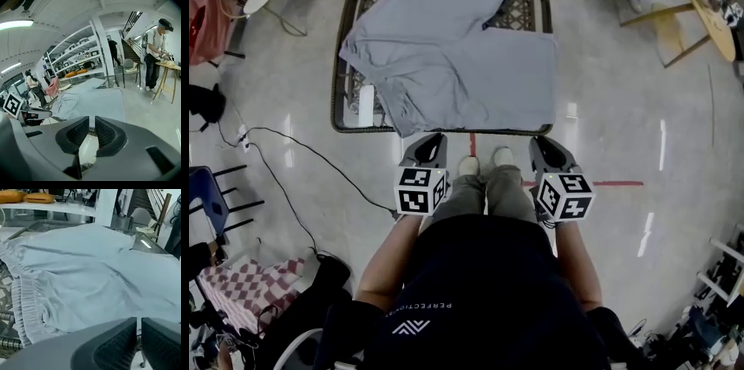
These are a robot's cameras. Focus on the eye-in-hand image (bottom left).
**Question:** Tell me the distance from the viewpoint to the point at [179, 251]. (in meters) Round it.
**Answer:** Roughly 1.28 meters.

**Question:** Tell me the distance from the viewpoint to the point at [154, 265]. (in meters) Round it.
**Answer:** Roughly 0.31 meters.

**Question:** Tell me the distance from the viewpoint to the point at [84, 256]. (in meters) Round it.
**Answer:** Roughly 0.33 meters.

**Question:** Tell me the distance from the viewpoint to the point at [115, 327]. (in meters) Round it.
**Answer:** Roughly 0.09 meters.

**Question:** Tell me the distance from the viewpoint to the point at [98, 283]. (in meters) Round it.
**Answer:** Roughly 0.24 meters.

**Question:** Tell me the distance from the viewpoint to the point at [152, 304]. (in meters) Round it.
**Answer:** Roughly 0.19 meters.

